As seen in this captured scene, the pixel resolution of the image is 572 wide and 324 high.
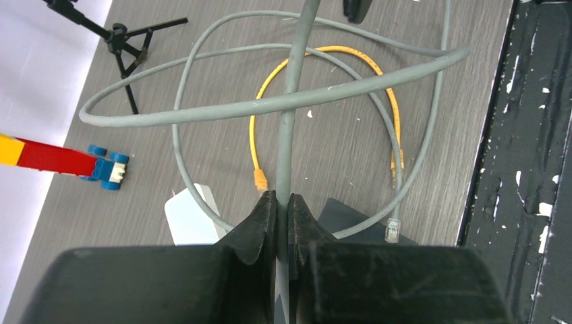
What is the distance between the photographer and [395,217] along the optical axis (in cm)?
30.5

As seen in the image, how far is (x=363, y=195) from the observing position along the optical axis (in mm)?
331

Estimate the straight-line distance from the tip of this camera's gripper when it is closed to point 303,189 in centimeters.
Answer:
21.5

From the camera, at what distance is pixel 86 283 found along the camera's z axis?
3.1 centimetres

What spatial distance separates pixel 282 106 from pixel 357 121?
0.820 ft

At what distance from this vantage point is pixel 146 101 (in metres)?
0.51

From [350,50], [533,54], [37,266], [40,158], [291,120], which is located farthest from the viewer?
[37,266]

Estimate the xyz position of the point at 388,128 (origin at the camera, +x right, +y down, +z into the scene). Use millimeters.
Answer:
(116, -40, 328)

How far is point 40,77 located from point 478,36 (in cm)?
72.1

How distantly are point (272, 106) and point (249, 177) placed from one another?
0.938ft

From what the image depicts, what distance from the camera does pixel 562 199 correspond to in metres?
0.26

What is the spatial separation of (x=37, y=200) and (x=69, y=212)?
0.11 meters

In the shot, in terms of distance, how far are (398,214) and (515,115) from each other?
5.90 inches

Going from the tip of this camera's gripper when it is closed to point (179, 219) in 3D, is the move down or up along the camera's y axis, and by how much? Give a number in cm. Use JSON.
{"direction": "down", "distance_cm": 6.0}

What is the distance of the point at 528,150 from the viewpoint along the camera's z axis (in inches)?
10.82

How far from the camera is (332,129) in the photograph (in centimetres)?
36.1

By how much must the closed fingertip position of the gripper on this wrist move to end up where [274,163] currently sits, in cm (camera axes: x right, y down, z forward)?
(-1.3, -1.9, 23.6)

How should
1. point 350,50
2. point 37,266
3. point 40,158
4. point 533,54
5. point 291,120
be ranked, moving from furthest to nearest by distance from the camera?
point 37,266 → point 40,158 → point 350,50 → point 533,54 → point 291,120

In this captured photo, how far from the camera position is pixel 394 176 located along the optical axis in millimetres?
318

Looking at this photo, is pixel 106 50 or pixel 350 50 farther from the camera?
pixel 106 50

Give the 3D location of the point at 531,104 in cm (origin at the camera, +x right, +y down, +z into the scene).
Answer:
(23.9, -5.7, 28.0)

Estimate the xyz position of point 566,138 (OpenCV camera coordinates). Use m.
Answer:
(0.259, -0.024, 0.265)

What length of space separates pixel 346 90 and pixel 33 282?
0.71 m

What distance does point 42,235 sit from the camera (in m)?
0.56

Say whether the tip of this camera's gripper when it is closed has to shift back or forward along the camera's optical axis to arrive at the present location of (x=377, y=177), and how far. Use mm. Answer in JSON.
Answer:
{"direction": "forward", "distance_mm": 179}

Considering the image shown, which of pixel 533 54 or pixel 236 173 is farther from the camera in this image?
pixel 236 173

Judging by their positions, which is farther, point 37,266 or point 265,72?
point 37,266
